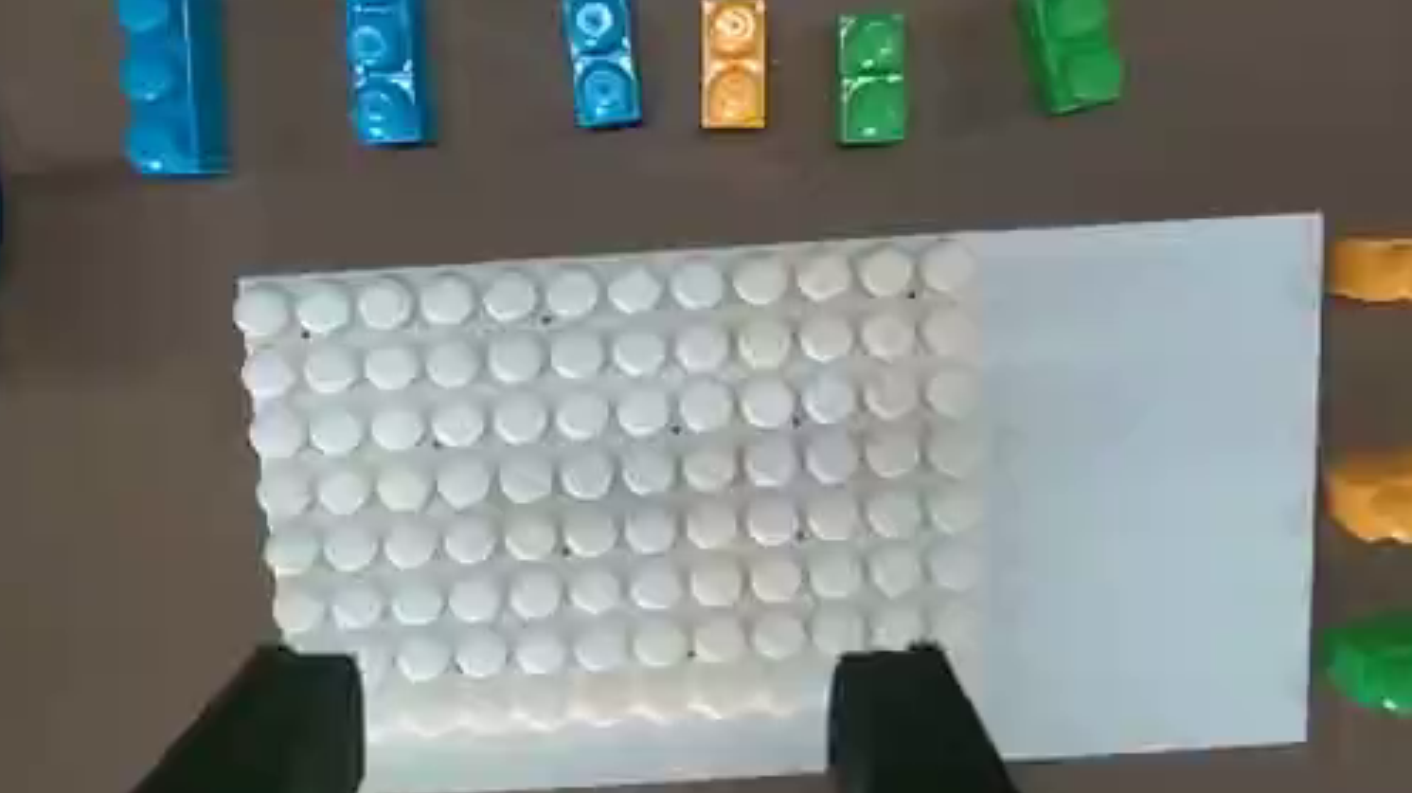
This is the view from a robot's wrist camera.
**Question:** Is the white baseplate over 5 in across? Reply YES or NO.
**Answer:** YES

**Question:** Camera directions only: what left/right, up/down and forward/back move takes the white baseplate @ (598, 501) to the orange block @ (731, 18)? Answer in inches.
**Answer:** right: 2.6 in, up: 9.3 in and back: 2.1 in

